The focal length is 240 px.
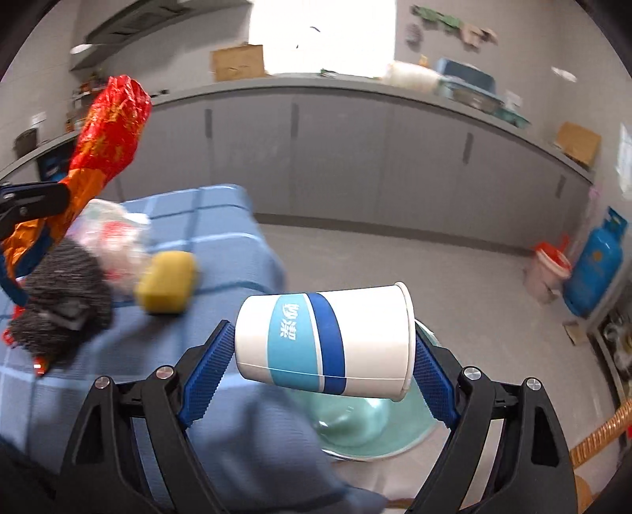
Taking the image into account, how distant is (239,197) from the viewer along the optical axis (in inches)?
17.75

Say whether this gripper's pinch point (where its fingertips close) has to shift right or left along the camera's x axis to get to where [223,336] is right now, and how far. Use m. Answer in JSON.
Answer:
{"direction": "left", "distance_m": 0.040}

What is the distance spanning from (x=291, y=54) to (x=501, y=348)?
6.405 feet

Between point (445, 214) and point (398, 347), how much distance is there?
1.260 meters

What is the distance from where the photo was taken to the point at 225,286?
23.6 centimetres

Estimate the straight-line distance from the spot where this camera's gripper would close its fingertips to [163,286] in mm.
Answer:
156

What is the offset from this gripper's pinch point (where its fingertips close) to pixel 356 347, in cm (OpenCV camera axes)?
(1.5, -0.1, -3.5)

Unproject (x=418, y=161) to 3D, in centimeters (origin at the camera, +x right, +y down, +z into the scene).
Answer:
(47.2, -45.9, 99.6)

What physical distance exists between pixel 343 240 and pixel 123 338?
1.113 m

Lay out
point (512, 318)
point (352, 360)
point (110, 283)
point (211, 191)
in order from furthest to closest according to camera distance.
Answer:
1. point (512, 318)
2. point (211, 191)
3. point (110, 283)
4. point (352, 360)

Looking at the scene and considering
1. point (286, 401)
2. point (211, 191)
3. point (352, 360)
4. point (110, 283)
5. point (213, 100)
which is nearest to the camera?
point (352, 360)

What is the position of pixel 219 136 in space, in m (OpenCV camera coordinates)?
(-0.469, -0.597, 1.006)

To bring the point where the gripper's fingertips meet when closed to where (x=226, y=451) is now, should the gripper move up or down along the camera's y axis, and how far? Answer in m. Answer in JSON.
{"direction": "down", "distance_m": 0.085}

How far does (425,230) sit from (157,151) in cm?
154.9

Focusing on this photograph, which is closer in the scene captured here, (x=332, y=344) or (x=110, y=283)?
(x=332, y=344)

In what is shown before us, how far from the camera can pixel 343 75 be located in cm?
121.6

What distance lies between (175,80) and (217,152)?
0.998 metres

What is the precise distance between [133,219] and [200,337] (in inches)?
7.25

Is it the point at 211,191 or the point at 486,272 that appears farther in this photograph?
the point at 486,272

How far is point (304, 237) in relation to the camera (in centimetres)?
122.9

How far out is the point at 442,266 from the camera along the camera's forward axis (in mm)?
1101

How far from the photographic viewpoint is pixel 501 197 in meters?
1.019

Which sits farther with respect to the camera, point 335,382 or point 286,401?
point 286,401

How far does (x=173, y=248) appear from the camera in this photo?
28.6 centimetres

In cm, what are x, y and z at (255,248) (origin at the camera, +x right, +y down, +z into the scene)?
(-7.7, -1.4, 30.4)

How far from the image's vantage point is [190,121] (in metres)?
0.955

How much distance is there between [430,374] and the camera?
7.9cm
